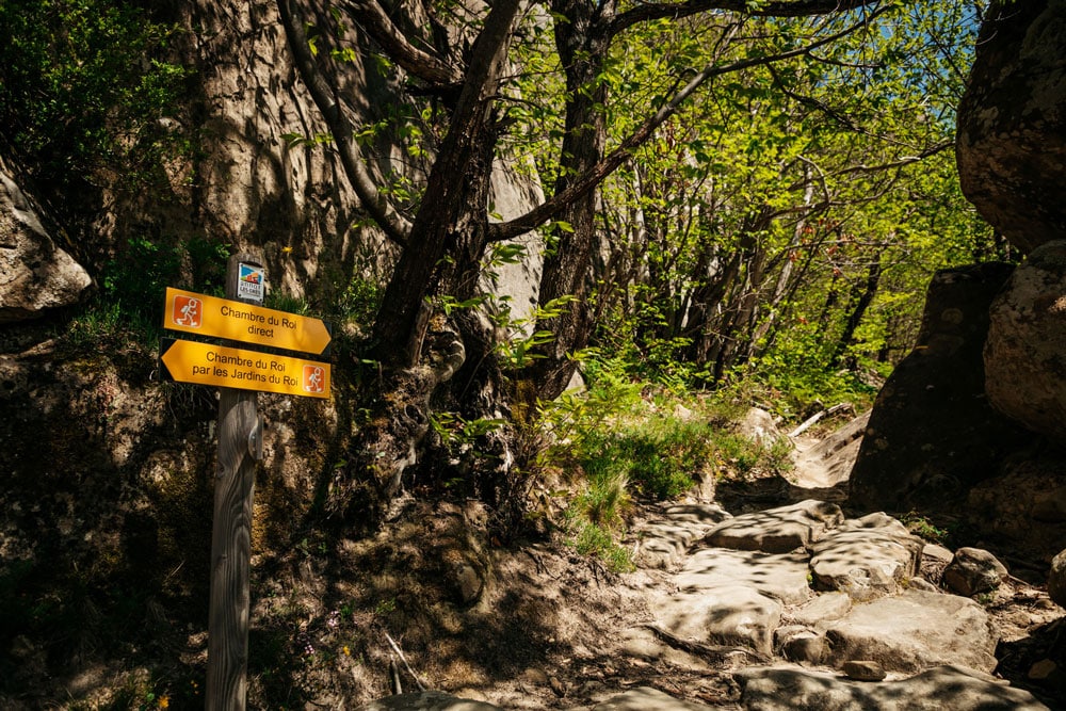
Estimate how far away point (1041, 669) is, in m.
3.852
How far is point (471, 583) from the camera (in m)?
4.449
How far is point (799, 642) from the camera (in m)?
4.479
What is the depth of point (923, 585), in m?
5.012
